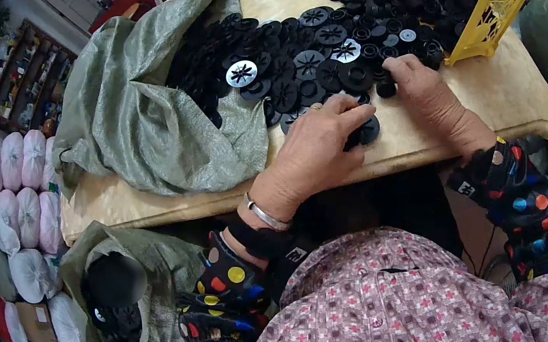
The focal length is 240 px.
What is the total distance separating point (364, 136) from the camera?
29.7 centimetres

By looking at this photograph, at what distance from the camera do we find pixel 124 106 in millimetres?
471

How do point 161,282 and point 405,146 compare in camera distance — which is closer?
point 405,146

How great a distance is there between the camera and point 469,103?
0.257 metres

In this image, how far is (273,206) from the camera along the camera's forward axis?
0.760 ft

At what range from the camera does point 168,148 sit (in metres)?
0.401

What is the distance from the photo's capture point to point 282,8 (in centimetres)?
41.7

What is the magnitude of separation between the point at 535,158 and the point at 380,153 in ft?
2.931

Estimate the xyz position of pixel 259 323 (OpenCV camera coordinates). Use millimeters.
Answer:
(-25, 173, 232)

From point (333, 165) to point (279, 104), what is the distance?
157 mm

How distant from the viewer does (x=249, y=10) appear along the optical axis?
0.455 meters

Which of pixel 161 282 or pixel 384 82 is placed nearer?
pixel 384 82

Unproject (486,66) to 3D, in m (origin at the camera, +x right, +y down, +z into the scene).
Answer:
(0.351, -0.187, 0.253)

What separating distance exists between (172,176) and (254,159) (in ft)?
0.468

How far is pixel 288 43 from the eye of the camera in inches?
13.90

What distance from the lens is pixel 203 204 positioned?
0.386 m

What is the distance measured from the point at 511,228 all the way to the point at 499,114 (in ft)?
0.628

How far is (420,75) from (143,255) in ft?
1.580

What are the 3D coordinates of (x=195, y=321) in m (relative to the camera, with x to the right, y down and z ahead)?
(-0.094, 0.161, 0.212)

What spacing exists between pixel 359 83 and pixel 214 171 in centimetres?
25.1
